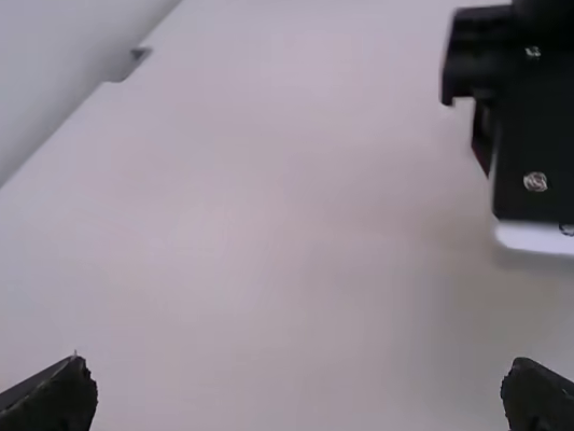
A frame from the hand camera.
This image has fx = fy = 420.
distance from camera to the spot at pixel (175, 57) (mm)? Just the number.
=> 497
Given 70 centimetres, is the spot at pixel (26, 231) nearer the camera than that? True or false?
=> true
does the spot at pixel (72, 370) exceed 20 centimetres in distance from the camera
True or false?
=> false
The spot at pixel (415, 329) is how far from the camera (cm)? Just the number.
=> 24.5
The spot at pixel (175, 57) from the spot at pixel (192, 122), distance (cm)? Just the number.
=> 13.1
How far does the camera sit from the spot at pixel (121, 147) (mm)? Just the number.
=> 420
